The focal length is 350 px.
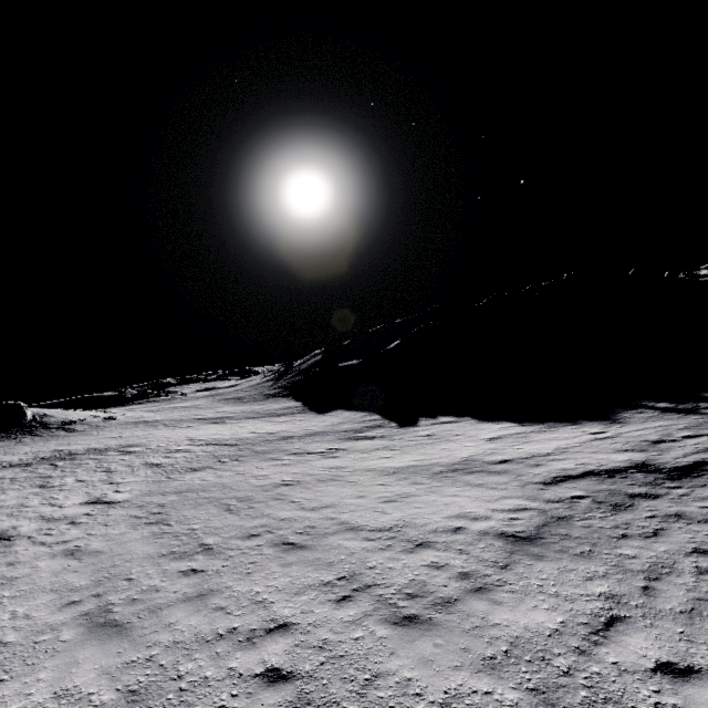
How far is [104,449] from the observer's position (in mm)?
25578

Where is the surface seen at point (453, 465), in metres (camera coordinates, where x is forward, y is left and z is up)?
(15.73, -4.40, -4.94)

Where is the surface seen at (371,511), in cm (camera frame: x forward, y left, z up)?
(1159, -56, -516)

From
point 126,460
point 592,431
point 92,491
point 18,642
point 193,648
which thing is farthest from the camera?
point 126,460

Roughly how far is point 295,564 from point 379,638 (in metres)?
3.15

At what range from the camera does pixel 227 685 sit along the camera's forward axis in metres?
5.37

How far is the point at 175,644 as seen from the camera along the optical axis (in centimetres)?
627

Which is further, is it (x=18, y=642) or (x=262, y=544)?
(x=262, y=544)

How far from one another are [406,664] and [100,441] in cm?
3200

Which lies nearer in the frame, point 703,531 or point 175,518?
point 703,531

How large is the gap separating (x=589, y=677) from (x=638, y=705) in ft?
1.89

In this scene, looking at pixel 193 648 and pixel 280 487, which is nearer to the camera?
pixel 193 648

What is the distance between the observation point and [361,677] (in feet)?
17.5

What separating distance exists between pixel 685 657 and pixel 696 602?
1.60 meters

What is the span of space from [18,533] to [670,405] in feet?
95.8

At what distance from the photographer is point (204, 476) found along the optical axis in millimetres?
17172

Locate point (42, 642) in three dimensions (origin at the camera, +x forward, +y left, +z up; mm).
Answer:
(6504, 5721, -5295)

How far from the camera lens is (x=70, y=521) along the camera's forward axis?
12.3m

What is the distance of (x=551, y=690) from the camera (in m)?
4.93

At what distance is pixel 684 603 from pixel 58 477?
81.3 feet

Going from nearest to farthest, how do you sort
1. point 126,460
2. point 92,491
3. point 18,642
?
point 18,642 < point 92,491 < point 126,460

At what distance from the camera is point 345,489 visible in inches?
549

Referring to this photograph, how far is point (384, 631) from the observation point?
6.26m
